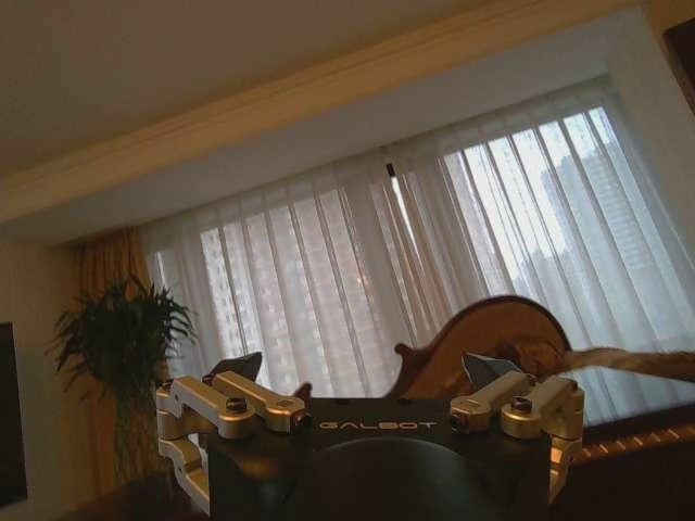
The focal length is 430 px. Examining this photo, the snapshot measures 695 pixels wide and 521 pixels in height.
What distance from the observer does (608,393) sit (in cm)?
63.0

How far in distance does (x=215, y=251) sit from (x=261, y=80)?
1386mm

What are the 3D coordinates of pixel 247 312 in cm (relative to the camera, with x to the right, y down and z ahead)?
(-68.7, 35.2, 303.8)

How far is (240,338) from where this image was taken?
3.010 metres

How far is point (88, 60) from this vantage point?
1.796 meters

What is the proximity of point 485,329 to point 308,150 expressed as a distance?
1481 mm

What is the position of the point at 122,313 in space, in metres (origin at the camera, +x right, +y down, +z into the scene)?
(-1.183, 0.269, 2.261)

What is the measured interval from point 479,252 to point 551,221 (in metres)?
0.505

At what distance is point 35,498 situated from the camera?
242.6 cm

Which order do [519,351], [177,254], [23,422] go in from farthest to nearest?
[177,254], [23,422], [519,351]

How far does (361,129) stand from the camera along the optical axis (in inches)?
99.93

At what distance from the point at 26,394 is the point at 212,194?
166.2 centimetres

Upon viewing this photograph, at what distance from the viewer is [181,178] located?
100.33 inches

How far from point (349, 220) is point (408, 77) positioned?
3.713 feet

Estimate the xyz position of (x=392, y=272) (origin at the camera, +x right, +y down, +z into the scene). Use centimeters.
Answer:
(33.9, 6.9, 292.0)

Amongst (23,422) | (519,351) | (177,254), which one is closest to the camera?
(519,351)

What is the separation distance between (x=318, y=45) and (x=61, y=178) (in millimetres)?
1658

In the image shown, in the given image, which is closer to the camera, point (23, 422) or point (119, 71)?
point (119, 71)

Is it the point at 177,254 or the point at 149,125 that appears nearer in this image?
the point at 149,125

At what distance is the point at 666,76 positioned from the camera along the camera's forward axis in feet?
6.474

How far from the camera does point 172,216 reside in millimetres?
3284

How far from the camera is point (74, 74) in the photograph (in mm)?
1849

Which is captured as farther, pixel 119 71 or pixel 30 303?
pixel 30 303
